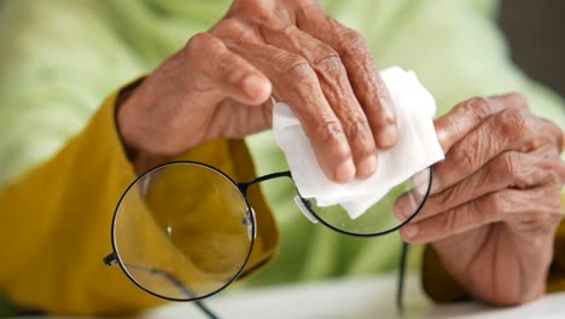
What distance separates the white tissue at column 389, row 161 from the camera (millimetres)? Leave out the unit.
440
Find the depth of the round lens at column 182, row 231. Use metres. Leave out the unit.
0.488
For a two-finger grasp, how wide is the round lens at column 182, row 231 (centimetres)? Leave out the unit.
5.1
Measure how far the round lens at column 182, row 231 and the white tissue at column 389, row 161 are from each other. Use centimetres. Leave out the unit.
9.2
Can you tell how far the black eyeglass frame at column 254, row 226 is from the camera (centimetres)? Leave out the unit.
45.7
